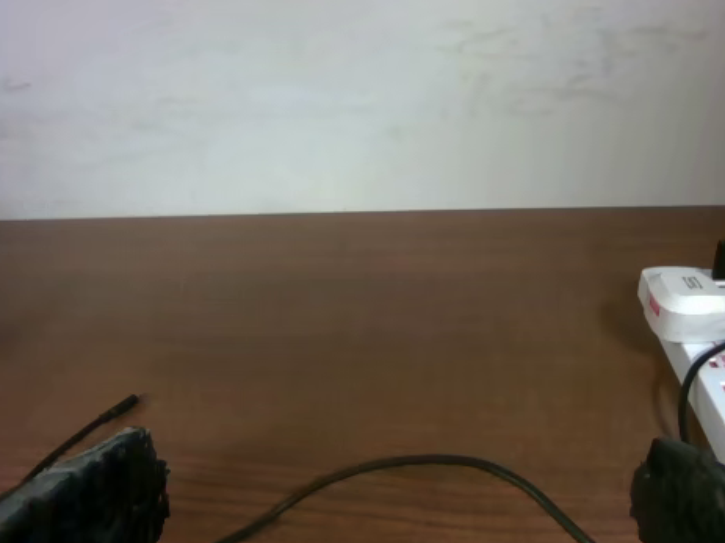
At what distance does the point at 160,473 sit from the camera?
0.334 feet

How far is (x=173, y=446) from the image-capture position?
33.4cm

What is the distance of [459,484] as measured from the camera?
0.926 feet

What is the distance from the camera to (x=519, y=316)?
41.4 cm

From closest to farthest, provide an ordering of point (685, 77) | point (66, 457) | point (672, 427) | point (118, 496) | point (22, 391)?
point (118, 496)
point (672, 427)
point (66, 457)
point (22, 391)
point (685, 77)

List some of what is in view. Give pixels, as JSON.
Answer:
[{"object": "cable", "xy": [426, 459]}]

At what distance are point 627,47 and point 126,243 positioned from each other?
0.606 metres

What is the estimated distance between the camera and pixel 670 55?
497 mm

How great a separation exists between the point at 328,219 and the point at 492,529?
0.437m

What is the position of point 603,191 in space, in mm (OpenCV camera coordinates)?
(285, -95, 578)

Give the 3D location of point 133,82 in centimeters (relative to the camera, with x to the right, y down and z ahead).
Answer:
(-26.6, -22.2, 61.5)

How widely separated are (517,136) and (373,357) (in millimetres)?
328

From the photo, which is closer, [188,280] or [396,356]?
[396,356]

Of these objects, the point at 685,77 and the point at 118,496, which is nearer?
the point at 118,496

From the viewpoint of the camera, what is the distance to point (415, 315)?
1.422ft

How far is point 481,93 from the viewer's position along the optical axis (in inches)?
21.71

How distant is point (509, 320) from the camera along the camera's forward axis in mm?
411

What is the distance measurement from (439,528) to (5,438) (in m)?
0.296
